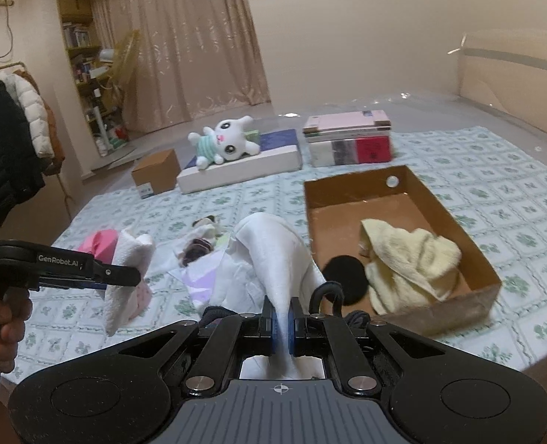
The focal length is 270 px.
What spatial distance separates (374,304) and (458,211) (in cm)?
29.0

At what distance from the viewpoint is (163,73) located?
78.73 inches

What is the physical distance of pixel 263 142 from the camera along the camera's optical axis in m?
0.859

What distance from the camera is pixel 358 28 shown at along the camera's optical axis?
121.3 cm

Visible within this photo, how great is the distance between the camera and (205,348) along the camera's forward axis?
0.235 feet

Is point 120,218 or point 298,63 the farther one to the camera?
point 298,63

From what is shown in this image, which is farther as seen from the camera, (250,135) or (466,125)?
(466,125)

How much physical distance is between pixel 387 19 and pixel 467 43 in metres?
0.520

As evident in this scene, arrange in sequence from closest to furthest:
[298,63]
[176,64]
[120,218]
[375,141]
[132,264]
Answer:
1. [132,264]
2. [375,141]
3. [120,218]
4. [298,63]
5. [176,64]

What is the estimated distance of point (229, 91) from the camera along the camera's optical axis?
211.6 centimetres

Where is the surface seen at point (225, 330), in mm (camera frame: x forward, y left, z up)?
(83, 15, -35)

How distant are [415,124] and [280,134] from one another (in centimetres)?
52.9

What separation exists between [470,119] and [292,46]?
3.205 ft

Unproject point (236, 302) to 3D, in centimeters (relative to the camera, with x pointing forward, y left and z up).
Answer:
(14.7, 2.0, -4.4)

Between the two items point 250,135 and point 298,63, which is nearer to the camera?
point 250,135

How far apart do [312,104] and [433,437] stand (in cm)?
161.1

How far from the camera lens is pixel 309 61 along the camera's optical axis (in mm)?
1337

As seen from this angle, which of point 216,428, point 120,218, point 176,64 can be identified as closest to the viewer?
point 216,428

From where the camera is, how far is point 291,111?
4.831 ft

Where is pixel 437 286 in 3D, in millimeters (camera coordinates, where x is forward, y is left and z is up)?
(290, -200, -76)

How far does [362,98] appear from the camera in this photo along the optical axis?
1429 mm

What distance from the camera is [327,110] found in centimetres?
134.2

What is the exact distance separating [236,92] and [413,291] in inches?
87.93
